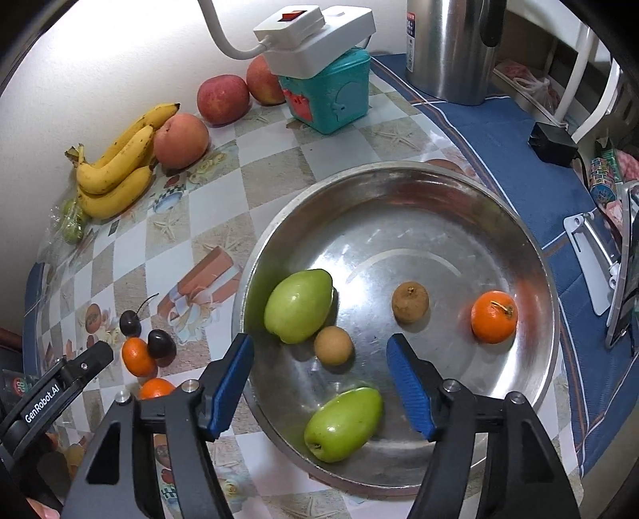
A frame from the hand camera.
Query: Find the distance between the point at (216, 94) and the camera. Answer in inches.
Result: Roughly 9.0 inches.
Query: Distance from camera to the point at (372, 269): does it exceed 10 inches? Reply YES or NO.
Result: NO.
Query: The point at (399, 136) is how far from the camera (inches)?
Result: Roughly 8.6 inches.
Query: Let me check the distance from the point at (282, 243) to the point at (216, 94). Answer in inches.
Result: Roughly 9.3 inches.
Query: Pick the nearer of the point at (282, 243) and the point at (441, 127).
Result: The point at (282, 243).
